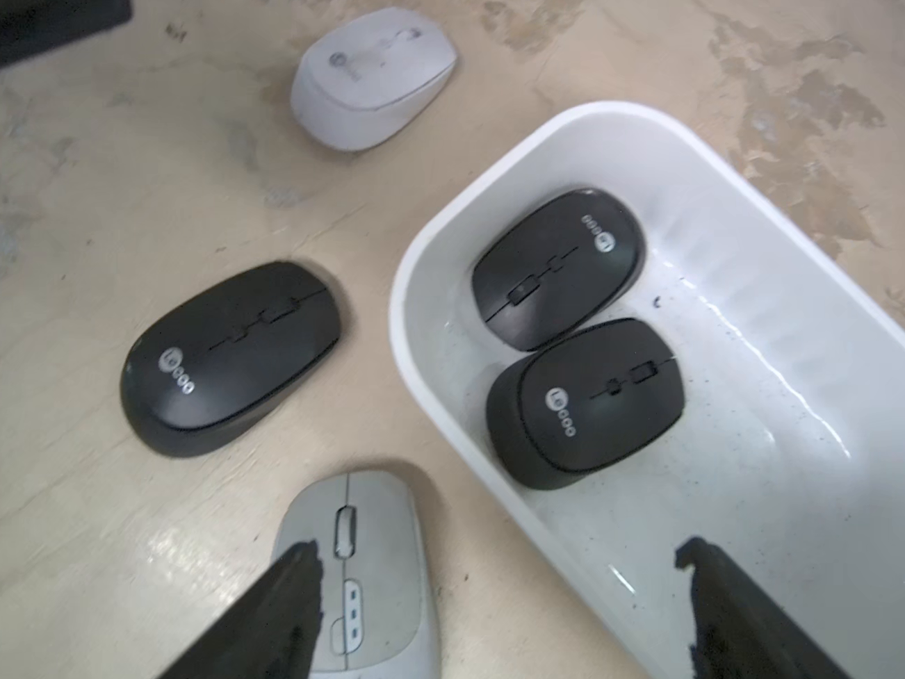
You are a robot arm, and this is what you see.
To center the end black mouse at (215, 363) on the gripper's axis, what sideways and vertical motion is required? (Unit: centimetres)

left: 12.7 and down: 2.2

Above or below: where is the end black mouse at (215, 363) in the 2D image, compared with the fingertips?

Above

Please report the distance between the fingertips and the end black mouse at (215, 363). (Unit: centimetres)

16.9

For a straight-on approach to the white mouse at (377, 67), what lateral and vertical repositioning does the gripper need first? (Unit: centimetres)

left: 7.3 and up: 8.4

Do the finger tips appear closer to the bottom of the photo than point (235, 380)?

Yes

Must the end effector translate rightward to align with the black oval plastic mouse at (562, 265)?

Yes

